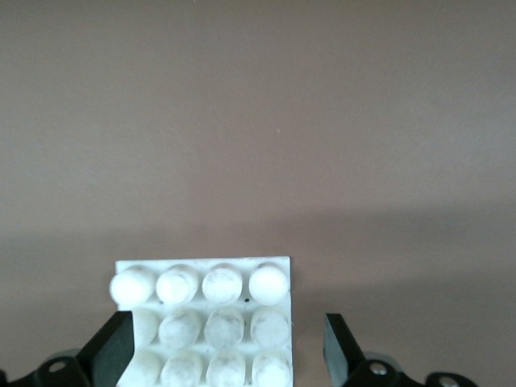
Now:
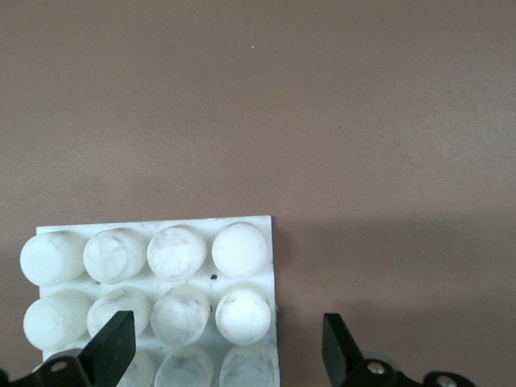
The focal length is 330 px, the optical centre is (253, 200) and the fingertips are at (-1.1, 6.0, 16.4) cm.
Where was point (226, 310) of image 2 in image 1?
[258, 327]
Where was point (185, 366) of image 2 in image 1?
[228, 364]
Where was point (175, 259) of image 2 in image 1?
[223, 291]
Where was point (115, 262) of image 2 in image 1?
[181, 292]
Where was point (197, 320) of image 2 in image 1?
[238, 333]
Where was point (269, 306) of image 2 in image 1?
[287, 323]
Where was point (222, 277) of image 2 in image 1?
[254, 301]
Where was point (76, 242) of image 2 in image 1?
[149, 275]
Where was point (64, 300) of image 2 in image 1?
[141, 317]
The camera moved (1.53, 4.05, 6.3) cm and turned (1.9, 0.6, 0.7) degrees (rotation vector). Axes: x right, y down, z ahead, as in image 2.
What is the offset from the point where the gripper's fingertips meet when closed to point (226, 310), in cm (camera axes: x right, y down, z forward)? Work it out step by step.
Same point in image 1: (258, 327)
Lens distortion: small
Without the rotation = (258, 327) rotated by (-1.9, -0.6, -0.7) degrees = (256, 340)
Parallax in x = 256 - 226 = 30 px
Pixels from centre = 256 - 253 = 3 px
Depth = (focal length × move right - pixels from centre × move ahead) / parallax = (330 × 1.53 - 3 × 6.3) / 30 = (504.9 - 18.9) / 30 = 486 / 30 = 16.2 cm
Right of the camera = (x - centre x) × depth / focal length = (226 - 253) × 16.2 / 330 = -1.3 cm
Down from the camera = (y - centre y) × depth / focal length = (310 - 200) × 16.2 / 330 = 5.4 cm
From the fingertips = (right, down, depth) - fingertips = (-1.3, 5.4, 16.2) - (-1.1, 6.0, 16.4) = (-0.2, -0.6, -0.2) cm
Would the fingertips close on that exact spot? yes
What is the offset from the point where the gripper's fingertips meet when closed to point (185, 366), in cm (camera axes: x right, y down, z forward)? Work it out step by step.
Same point in image 1: (228, 364)
Lens distortion: small
Without the rotation = (228, 364) rotated by (-1.9, -0.6, -0.7) degrees = (226, 378)
Parallax in x = 226 - 185 = 41 px
Pixels from centre = 226 - 253 = -27 px
Depth = (focal length × move right - pixels from centre × move ahead) / parallax = (330 × 1.53 - (-27) × 6.3) / 41 = (504.9 - (-170.1)) / 41 = 675 / 41 = 16.5 cm
Right of the camera = (x - centre x) × depth / focal length = (185 - 253) × 16.5 / 330 = -3.4 cm
Down from the camera = (y - centre y) × depth / focal length = (366 - 200) × 16.5 / 330 = 8.3 cm
From the fingertips = (right, down, depth) - fingertips = (-3.4, 8.3, 16.5) - (-1.1, 6.0, 16.4) = (-2.3, 2.3, 0.1) cm
Would the fingertips close on that exact spot? no
